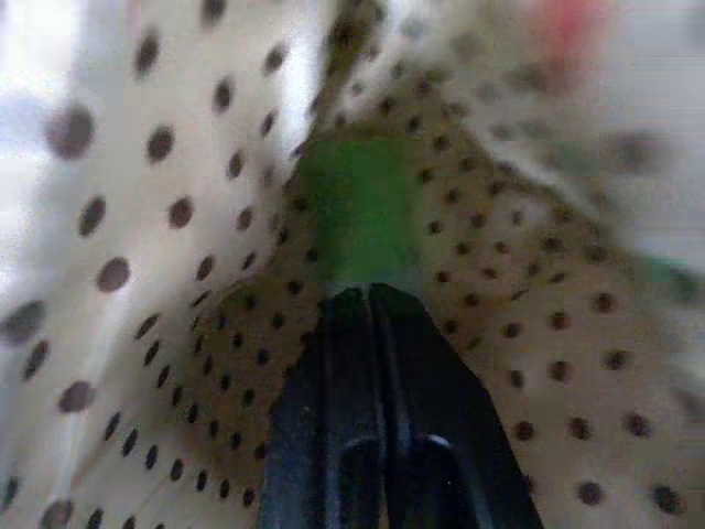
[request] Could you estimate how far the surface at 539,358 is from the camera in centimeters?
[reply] Around 9.2 cm.
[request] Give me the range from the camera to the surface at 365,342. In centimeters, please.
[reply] Around 7.4 cm.
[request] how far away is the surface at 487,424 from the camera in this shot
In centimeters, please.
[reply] Around 6.1 cm.
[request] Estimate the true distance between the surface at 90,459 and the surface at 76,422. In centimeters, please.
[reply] Around 0.9 cm.
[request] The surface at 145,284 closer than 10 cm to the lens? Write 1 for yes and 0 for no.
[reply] 1
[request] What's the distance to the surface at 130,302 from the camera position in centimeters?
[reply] Around 6.5 cm.
